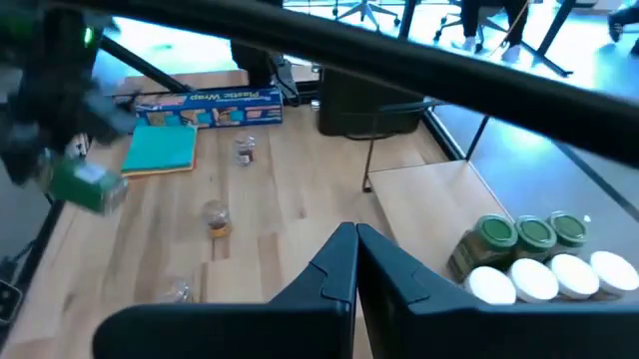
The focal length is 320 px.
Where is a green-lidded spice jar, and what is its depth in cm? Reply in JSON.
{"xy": [537, 237], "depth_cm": 36.5}
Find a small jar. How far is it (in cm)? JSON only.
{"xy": [615, 272], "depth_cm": 33.8}
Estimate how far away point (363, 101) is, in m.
0.657
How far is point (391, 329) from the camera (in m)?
0.066
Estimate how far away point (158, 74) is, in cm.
67.8
